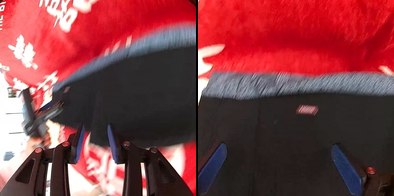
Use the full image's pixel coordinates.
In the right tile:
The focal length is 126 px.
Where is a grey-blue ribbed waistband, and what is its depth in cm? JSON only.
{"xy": [318, 85], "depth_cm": 15.3}
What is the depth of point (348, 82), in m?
0.14
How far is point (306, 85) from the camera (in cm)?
15.5
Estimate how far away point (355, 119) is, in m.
0.14
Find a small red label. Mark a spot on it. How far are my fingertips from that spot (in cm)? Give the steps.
Where the fingertips would meet: pixel (277, 138), depth ≈ 13.1 cm
Small red label: pixel (306, 109), depth ≈ 15.4 cm
Forward = object depth - fingertip depth = 15.4 - 13.1 = 2.3 cm
Right of the fingertips ≈ 3.7 cm
Down from the fingertips ≈ -2.9 cm
Straight-line distance = sqrt(forward^2 + right^2 + down^2) = sqrt(2.3^2 + 3.7^2 + (-2.9)^2) = 5.2 cm
